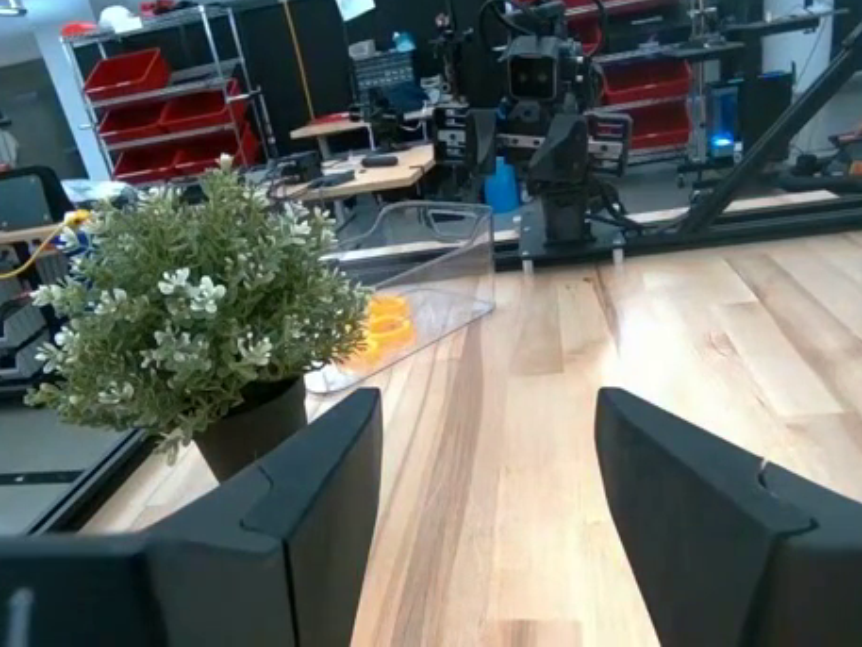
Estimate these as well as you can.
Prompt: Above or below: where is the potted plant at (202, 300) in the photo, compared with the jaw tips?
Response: above

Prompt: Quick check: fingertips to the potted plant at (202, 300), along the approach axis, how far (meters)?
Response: ~0.198 meters

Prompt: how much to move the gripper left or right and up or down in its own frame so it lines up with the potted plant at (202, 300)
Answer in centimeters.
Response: 13.1 centimeters to the left, then 4.6 centimeters down

